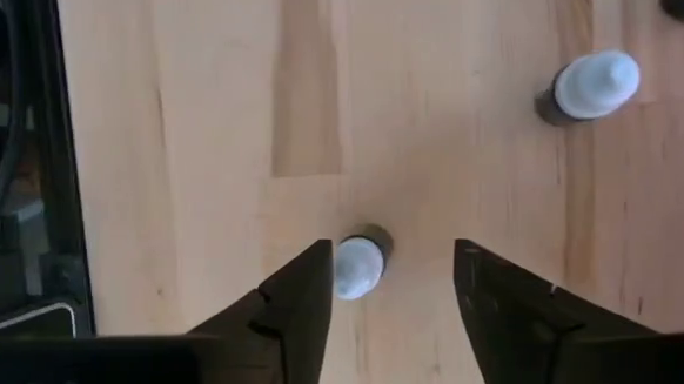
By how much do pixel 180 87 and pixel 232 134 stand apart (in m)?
0.033

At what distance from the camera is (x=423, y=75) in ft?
0.474

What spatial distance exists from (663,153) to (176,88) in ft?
0.634

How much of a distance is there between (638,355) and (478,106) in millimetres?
111

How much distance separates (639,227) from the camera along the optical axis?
0.425 ft

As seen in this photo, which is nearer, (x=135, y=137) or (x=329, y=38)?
(x=329, y=38)

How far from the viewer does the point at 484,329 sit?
8.3 cm

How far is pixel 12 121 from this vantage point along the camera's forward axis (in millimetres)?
181

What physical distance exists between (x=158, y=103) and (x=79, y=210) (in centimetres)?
6.8

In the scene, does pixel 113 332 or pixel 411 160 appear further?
pixel 113 332

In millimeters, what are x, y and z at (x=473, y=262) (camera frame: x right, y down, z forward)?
(31, 16, 88)

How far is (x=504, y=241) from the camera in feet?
0.465

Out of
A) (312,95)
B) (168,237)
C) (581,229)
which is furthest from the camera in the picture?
(168,237)

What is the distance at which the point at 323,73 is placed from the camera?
0.154 m

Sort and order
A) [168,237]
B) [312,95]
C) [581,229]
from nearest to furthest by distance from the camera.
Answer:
[581,229] < [312,95] < [168,237]

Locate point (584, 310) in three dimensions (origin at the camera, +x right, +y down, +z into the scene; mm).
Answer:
(42, 20, 63)

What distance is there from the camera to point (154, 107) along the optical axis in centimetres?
17.6

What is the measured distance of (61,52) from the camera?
186mm

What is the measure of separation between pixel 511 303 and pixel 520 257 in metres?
0.078

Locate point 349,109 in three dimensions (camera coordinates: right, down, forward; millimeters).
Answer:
(3, -33, 153)

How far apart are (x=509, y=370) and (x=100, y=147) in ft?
0.634

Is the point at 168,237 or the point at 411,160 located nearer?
the point at 411,160

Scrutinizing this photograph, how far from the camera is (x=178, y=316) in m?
0.181
